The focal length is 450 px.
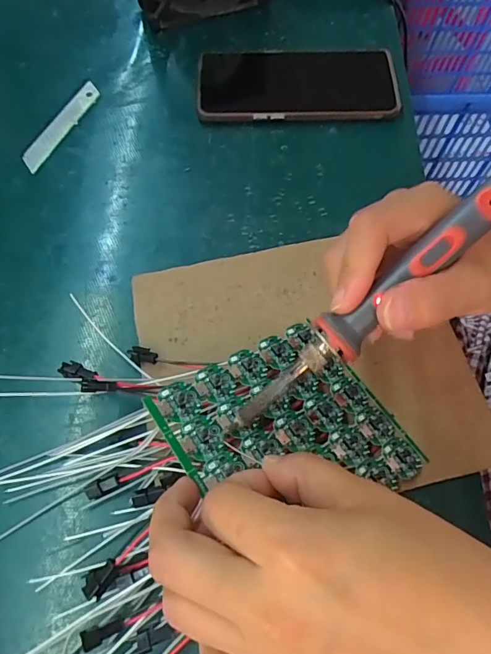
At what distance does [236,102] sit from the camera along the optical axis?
0.500 meters

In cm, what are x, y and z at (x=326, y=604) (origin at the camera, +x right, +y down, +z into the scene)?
(2.5, 8.4, 13.6)

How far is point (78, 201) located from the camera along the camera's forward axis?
33.4cm

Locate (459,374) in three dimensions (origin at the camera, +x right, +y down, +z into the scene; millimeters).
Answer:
(129, 29, 270)

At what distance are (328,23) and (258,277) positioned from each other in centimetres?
28.6

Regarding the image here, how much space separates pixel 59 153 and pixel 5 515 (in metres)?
0.266

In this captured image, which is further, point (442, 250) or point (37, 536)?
point (37, 536)

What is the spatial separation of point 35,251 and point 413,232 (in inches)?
9.99

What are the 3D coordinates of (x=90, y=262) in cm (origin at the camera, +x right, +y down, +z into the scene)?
(-10.9, -4.5, 31.3)

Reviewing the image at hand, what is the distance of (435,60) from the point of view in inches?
46.97

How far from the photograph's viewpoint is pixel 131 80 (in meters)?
0.389

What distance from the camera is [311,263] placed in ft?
1.003

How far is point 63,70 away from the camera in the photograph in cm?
39.1

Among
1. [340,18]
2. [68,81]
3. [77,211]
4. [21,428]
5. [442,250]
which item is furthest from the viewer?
[340,18]

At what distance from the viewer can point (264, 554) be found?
0.484 feet

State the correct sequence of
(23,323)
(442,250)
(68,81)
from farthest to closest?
(68,81)
(23,323)
(442,250)

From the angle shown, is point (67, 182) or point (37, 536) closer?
point (37, 536)

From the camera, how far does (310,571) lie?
5.42 inches

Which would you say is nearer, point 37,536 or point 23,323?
point 37,536

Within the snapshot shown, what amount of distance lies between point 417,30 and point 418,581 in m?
1.332

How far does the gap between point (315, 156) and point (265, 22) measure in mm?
172

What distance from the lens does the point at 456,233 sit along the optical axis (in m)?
0.200

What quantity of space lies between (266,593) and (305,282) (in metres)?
0.198
